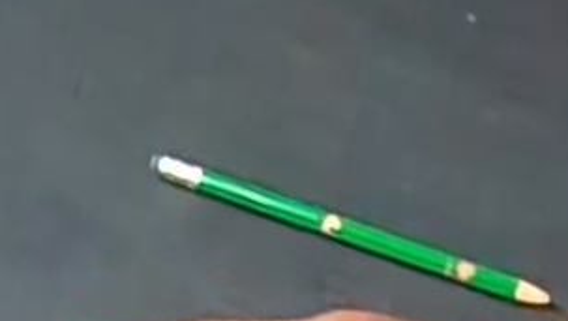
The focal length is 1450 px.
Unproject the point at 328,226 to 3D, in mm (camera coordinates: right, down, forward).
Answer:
(15, 21, 473)

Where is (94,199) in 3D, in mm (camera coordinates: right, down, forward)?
(-63, 13, 487)

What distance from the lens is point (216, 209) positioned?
483 millimetres

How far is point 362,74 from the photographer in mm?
524

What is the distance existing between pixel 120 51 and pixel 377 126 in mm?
101

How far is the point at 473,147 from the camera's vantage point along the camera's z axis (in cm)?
50.3

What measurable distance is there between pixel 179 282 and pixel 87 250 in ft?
0.108

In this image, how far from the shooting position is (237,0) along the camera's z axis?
547mm

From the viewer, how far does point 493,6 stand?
549 millimetres

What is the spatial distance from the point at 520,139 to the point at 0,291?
0.183 m

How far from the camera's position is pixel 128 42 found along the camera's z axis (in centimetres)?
53.9

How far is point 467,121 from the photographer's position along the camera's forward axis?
1.669 feet

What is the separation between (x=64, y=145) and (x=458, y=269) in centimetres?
14.7

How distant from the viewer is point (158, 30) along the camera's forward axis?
0.540m

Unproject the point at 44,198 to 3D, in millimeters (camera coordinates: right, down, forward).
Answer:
(-80, 13, 489)

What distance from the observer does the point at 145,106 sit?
51.6cm

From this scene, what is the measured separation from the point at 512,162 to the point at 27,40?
7.40 inches
